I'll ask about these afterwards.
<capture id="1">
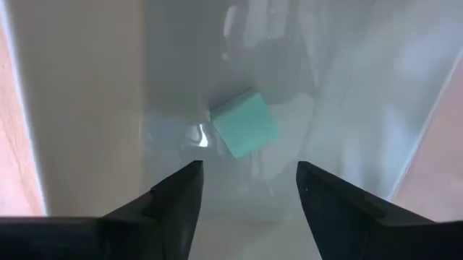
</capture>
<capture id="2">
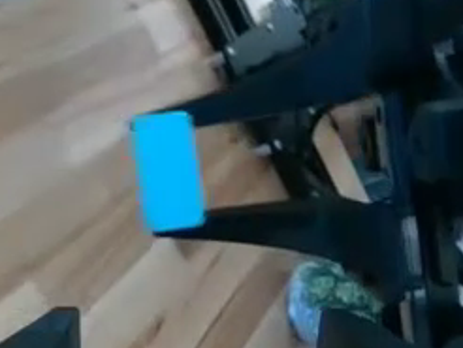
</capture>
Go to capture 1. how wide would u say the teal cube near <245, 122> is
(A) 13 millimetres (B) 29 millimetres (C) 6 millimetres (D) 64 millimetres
B
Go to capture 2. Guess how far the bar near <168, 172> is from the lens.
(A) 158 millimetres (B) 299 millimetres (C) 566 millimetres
A
